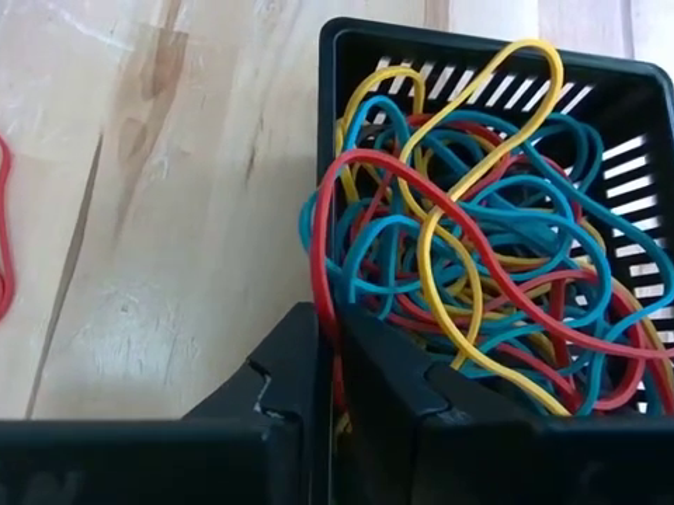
Check whether the end effector's approach axis comes within 2 in of the black bin at x=619, y=90.
no
the depth at the black bin at x=619, y=90? (in inches)
5.8 in
